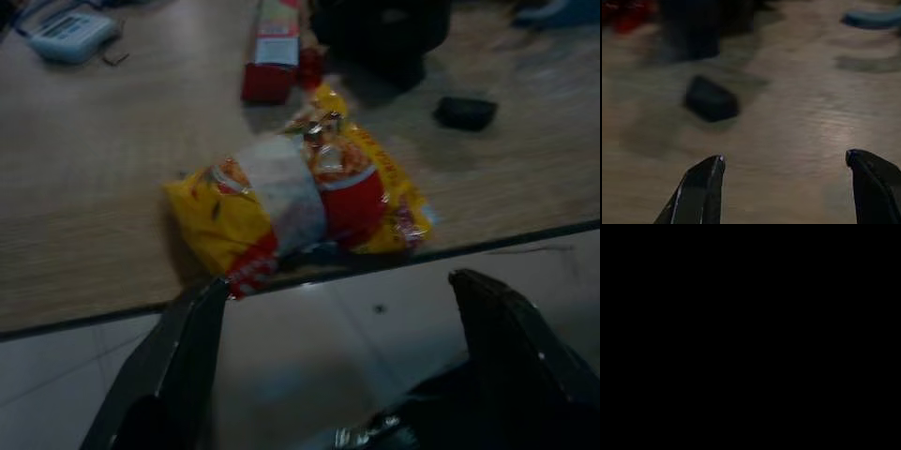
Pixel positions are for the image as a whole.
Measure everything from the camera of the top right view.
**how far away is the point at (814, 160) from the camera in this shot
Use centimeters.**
Approximately 24.4 cm.

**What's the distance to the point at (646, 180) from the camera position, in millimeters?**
Looks like 235 mm.

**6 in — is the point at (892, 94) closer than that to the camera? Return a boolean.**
False

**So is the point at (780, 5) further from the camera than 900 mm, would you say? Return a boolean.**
False

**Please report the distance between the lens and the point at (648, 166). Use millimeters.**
242 mm or so.

